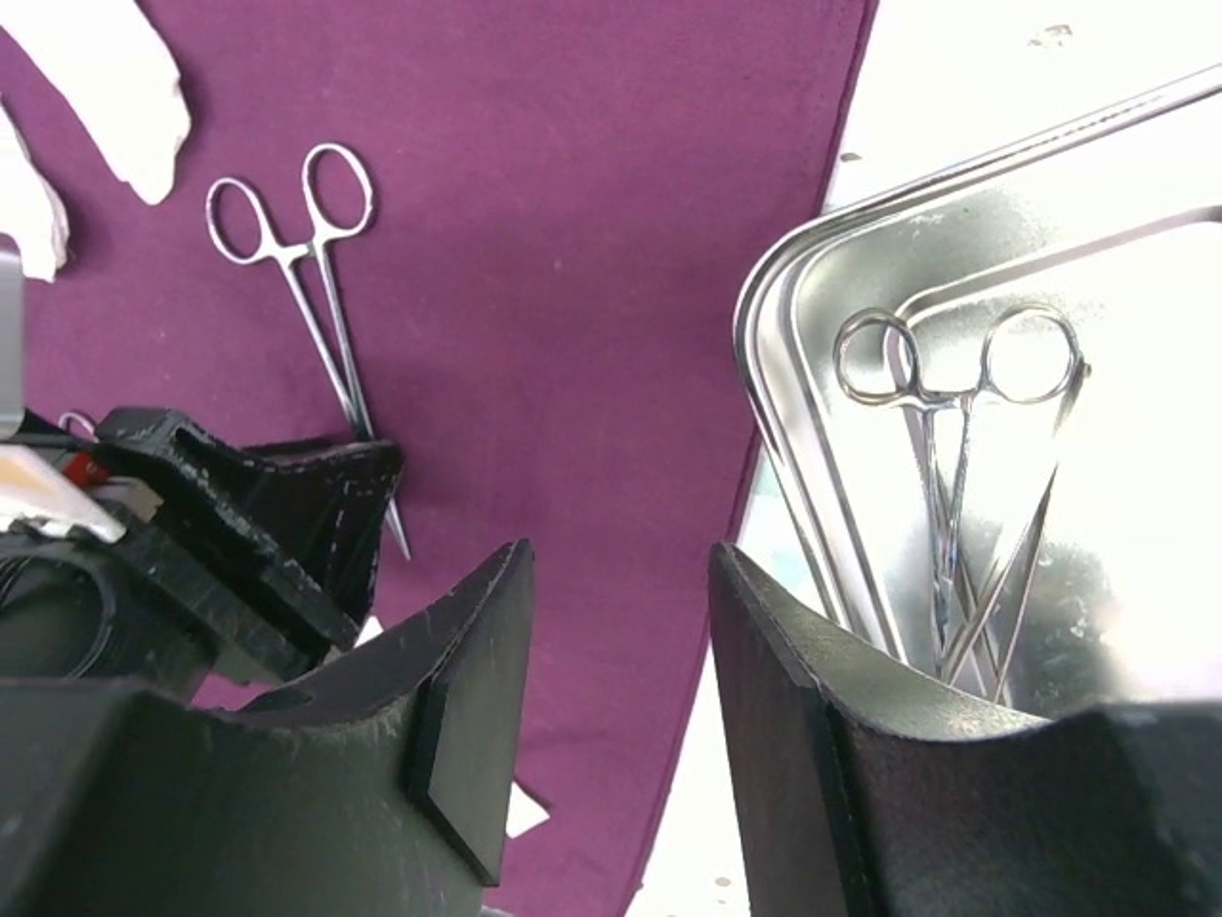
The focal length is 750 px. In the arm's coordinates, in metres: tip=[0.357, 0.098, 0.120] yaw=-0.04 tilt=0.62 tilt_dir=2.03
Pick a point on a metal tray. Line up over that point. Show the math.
Metal tray: pixel (1093, 218)
Going straight down, the gripper lands at: (729, 422)
Gap right in the image ≈ 0.094 m
Gap up in the image ≈ 0.063 m
Image right, in the arm's axes = (cos(yaw), sin(yaw)) = (cos(-0.04), sin(-0.04)) = (0.999, -0.040)
Image up, in the arm's axes = (-sin(yaw), cos(yaw)) = (0.040, 0.999)
Move = gap right × image right + gap up × image up = 0.094 × (0.999, -0.040) + 0.063 × (0.040, 0.999) = (0.096, 0.059) m
Goal = tip + move = (0.357, 0.098) + (0.096, 0.059) = (0.453, 0.157) m
Length of the move = √(0.096² + 0.059²) = 0.113 m
Lined up before moving (within 0.02 m)? 0.113 ≥ 0.02, so no
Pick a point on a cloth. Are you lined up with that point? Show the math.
Cloth: pixel (587, 163)
Going straight down, the gripper lands at: (729, 422)
Gap right in the image ≈ -0.046 m
Gap up in the image ≈ 0.078 m
Image right, in the arm's axes = (cos(yaw), sin(yaw)) = (cos(-0.04), sin(-0.04)) = (0.999, -0.040)
Image up, in the arm's axes = (-sin(yaw), cos(yaw)) = (0.040, 0.999)
Move = gap right × image right + gap up × image up = -0.046 × (0.999, -0.040) + 0.078 × (0.040, 0.999) = (-0.043, 0.080) m
Goal = tip + move = (0.357, 0.098) + (-0.043, 0.080) = (0.314, 0.178) m
Length of the move = √((-0.043)² + 0.080²) = 0.091 m
Lined up (within 0.02 m)? 0.091 ≥ 0.02, so no
